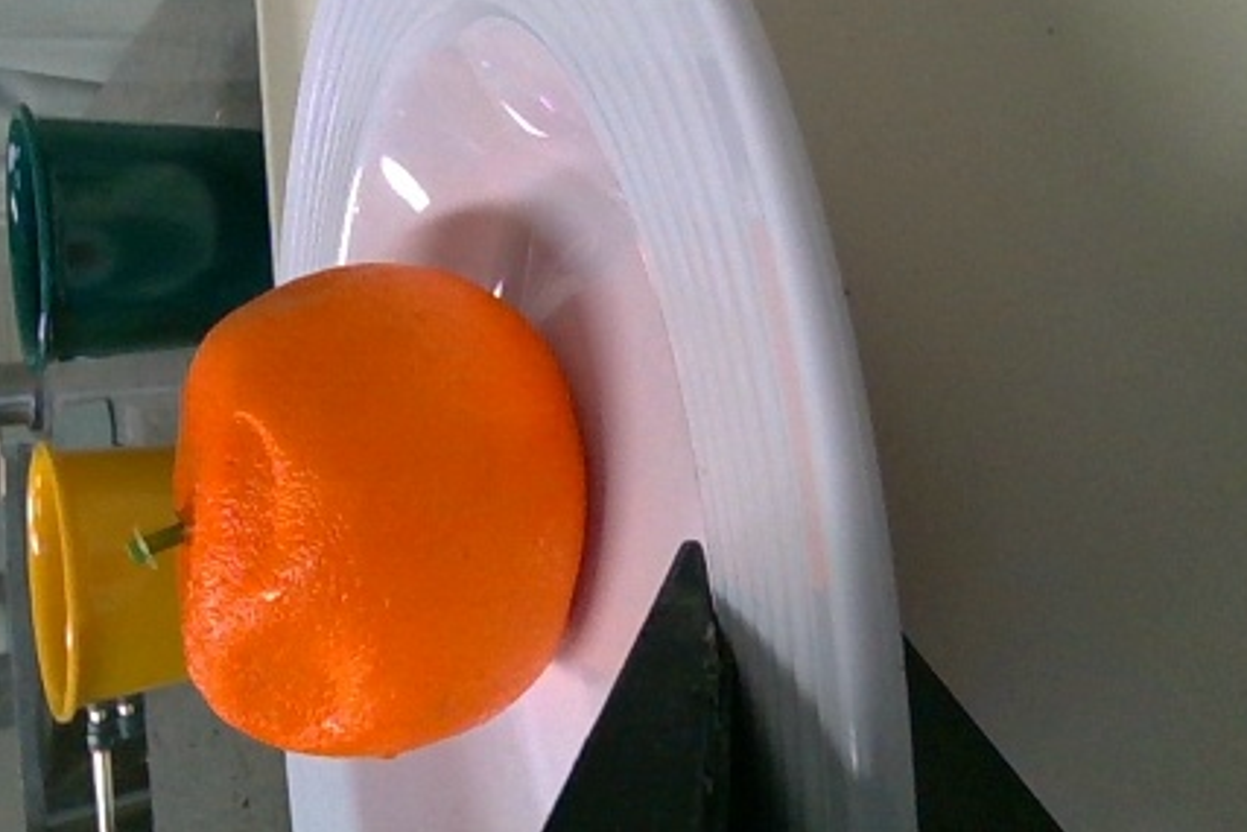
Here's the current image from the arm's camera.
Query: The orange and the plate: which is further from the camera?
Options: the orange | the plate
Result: the orange
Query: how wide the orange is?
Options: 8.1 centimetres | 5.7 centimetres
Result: 5.7 centimetres
